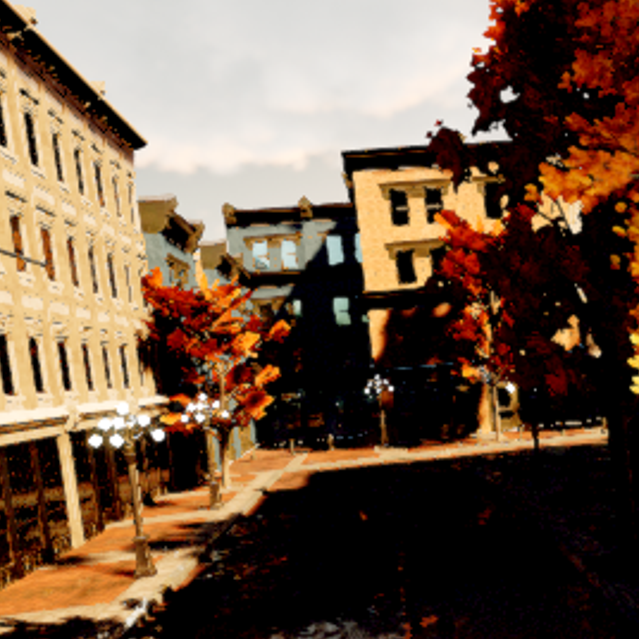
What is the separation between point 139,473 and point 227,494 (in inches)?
120

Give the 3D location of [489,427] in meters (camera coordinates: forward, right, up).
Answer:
(39.21, 9.15, -5.81)

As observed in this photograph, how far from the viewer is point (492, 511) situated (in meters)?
19.2

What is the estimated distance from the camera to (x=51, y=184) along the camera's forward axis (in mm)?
23666

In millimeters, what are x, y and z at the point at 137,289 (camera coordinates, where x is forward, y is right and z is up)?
(30060, -6295, 813)

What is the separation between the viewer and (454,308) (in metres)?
40.1

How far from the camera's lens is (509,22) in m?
11.5

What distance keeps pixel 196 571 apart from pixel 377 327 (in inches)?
958

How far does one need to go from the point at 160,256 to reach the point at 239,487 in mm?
9547

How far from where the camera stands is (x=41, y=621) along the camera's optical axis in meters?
14.1

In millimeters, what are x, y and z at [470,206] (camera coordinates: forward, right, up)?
(40501, 8184, 5742)

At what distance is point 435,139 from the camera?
47.6ft

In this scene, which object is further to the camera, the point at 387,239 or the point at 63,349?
the point at 387,239

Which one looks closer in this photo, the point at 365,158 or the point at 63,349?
the point at 63,349

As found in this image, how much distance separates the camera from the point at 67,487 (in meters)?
21.2

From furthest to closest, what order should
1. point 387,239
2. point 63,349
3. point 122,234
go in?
point 387,239 → point 122,234 → point 63,349

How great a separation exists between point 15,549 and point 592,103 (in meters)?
15.2

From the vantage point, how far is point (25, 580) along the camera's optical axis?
704 inches

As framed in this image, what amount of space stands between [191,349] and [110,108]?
26.8 ft

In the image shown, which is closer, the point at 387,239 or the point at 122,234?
the point at 122,234

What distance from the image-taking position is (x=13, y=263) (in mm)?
20234

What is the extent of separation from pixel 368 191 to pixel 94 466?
2237cm

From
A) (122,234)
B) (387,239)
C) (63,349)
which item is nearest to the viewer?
(63,349)
